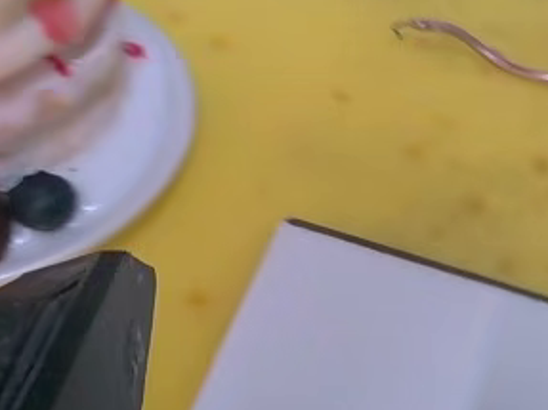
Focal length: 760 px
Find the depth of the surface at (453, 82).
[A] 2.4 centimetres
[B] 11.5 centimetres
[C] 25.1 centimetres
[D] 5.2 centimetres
C
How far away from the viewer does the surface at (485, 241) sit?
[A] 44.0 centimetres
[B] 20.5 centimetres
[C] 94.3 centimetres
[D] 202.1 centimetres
B
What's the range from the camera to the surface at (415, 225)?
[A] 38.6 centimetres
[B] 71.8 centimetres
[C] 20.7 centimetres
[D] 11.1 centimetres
C
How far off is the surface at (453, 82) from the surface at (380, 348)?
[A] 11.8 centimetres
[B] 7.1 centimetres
A
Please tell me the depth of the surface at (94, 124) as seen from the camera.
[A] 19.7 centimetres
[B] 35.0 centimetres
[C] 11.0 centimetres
A
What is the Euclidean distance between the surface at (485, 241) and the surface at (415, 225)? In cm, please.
2.0 centimetres
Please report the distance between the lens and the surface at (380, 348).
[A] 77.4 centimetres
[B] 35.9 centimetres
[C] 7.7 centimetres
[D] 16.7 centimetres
D
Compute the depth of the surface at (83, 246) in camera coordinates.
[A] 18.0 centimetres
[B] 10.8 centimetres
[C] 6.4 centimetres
A
